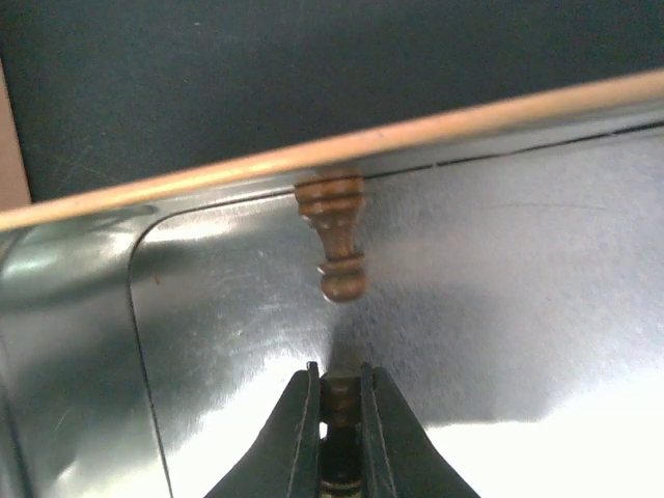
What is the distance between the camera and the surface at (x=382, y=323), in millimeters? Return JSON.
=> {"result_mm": 102}
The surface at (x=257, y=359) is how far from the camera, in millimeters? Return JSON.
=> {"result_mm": 108}
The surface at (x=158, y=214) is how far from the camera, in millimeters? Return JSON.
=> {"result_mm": 104}
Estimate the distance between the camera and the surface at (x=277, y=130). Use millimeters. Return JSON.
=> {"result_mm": 104}
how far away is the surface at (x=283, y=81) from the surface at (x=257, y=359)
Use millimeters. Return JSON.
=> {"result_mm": 72}
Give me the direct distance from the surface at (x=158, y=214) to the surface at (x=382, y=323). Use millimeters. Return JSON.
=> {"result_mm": 63}
